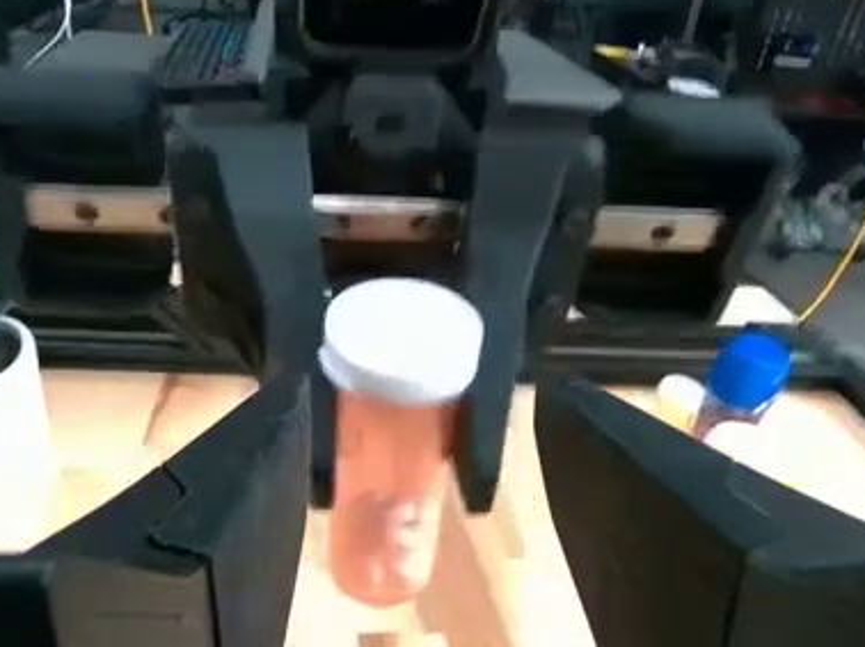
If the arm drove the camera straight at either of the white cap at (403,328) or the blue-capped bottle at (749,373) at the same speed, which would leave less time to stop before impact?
the white cap

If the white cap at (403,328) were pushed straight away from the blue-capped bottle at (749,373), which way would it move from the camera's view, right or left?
left

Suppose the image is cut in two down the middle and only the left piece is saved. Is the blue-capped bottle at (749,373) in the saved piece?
no

